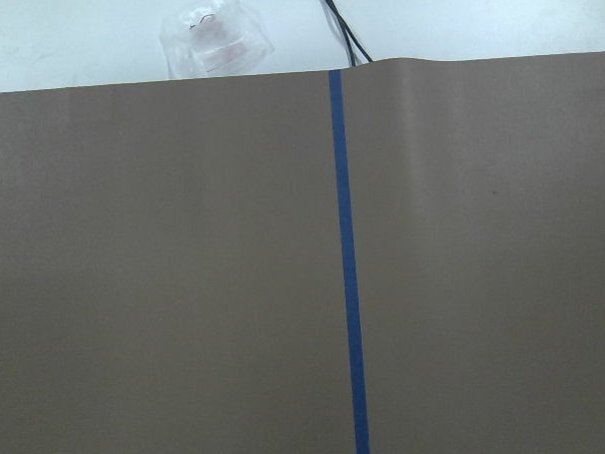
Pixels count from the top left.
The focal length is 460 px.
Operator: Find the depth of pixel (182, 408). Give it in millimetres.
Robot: 353 mm
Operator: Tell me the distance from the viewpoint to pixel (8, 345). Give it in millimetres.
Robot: 369 mm
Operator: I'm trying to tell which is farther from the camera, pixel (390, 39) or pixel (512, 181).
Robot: pixel (390, 39)
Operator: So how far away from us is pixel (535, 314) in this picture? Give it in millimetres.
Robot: 351 mm
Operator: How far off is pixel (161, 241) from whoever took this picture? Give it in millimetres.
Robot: 378 mm
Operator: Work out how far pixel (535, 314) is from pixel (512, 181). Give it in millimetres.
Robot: 105 mm
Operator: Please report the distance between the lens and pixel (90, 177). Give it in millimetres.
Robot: 390 mm
